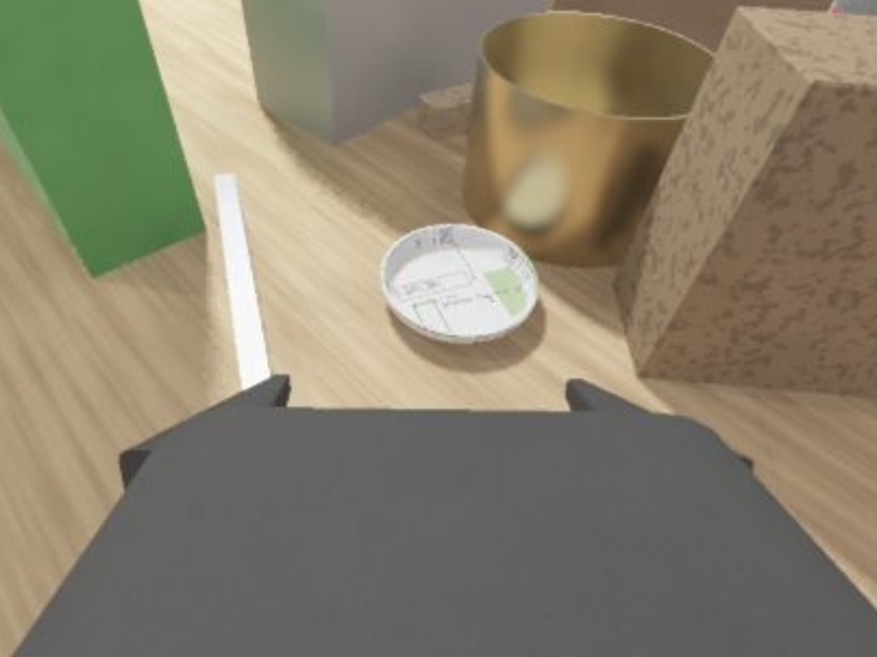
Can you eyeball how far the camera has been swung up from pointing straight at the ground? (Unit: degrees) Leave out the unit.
40
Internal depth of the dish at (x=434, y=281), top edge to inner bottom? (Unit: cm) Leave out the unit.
1
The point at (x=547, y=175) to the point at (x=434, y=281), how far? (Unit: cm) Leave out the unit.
6
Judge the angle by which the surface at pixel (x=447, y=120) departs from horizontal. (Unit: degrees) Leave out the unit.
89
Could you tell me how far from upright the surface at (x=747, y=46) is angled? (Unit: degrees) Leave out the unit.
0
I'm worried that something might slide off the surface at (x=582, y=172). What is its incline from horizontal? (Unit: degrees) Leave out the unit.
90
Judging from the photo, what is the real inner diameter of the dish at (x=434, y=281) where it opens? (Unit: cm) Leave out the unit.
6
